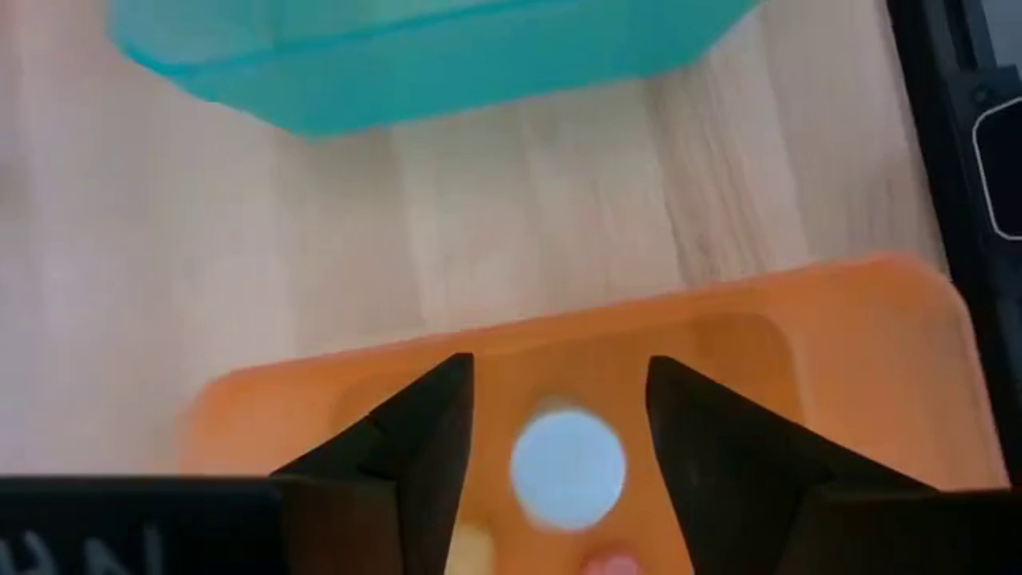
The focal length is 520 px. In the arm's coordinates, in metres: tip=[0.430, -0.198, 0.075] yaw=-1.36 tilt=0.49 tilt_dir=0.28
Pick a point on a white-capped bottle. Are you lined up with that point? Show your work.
White-capped bottle: at (569, 468)
Spot straight below the gripper: (552, 375)
Gap right in the picture ~ 0.002 m
Gap up in the picture ~ -0.020 m
Picture right, in the arm's axes = (cos(yaw), sin(yaw)) = (cos(-1.36), sin(-1.36)) = (0.209, -0.978)
Picture up, in the arm's axes = (-sin(yaw), cos(yaw)) = (0.978, 0.209)
Move = gap right * picture right + gap up * picture up = 0.002 * (0.209, -0.978) + (-0.020) * (0.978, 0.209) = (-0.019, -0.006) m
Target = tip + move = (0.430, -0.198) + (-0.019, -0.006) = (0.411, -0.204) m
Distance to move = sqrt((-0.019)**2 + (-0.006)**2) = 0.01992 m
Lined up (within 0.02 m)? 0.01992 < 0.02, so yes
